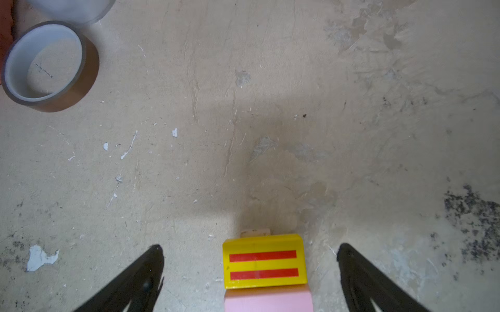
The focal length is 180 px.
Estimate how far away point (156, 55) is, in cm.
19.2
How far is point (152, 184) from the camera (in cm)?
16.8
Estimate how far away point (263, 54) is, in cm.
18.4
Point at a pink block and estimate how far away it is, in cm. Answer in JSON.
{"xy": [280, 298], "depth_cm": 11.8}
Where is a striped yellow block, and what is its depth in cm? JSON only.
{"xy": [264, 261], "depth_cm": 12.3}
